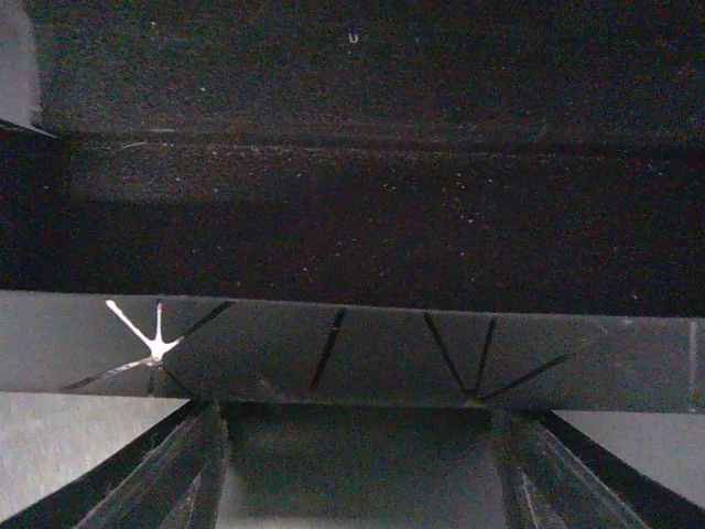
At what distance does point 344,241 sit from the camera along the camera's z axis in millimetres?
103

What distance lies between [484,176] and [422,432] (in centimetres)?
6.2

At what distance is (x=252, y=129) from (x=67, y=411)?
7.8 cm

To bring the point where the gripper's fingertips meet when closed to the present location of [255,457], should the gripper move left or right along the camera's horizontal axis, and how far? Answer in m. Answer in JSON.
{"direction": "left", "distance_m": 0.024}

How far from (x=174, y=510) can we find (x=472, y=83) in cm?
10.9

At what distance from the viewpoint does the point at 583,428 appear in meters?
0.100

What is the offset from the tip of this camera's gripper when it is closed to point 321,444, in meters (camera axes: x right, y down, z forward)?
(-0.009, 0.008, 0.004)

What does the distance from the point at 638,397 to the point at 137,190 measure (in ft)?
0.368

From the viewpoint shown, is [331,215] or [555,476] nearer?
[555,476]

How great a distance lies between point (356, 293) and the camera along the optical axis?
0.338 ft

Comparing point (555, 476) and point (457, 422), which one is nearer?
point (555, 476)

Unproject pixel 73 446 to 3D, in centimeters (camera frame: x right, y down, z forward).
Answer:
(-6.3, 4.2, 9.8)

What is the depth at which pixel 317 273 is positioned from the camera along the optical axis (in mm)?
103

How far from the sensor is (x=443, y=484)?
100 mm

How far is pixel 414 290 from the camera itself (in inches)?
4.06

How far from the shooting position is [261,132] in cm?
10.1

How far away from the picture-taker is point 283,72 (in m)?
0.100

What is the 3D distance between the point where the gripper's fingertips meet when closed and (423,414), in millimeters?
15

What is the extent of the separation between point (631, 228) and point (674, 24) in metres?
0.048

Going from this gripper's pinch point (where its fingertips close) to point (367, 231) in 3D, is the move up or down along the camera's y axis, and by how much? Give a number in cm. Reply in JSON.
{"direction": "up", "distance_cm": 4.1}

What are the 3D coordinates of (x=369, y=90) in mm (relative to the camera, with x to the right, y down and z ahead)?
(5, -41, 100)

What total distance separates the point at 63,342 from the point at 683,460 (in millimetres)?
134

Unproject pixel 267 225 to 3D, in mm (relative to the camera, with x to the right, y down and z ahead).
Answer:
(-19, -10, 103)

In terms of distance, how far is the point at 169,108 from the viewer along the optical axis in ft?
0.330

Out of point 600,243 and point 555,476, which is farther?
point 600,243
